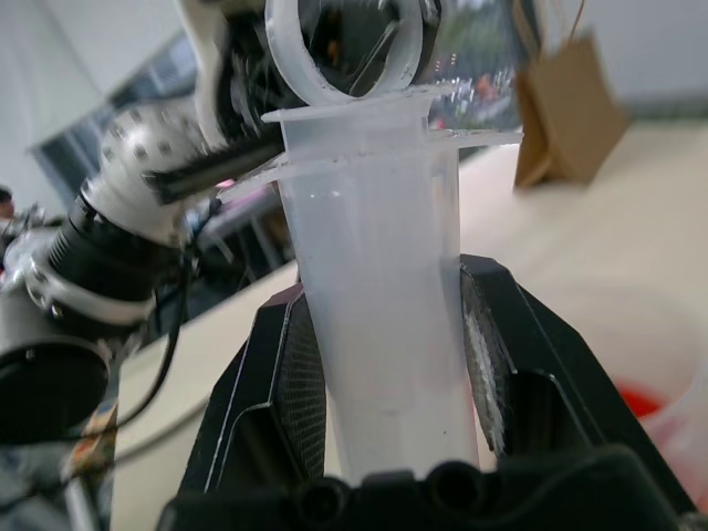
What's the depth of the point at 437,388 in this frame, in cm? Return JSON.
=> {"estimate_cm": 9.3}
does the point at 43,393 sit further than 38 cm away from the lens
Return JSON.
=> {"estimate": false}
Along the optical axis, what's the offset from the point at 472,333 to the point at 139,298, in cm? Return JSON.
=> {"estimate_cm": 16.3}
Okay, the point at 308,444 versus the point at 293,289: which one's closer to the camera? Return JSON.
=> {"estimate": "point at 308,444"}
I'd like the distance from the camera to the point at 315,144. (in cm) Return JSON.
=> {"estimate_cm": 8.2}
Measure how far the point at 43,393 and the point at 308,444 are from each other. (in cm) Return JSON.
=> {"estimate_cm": 22.8}
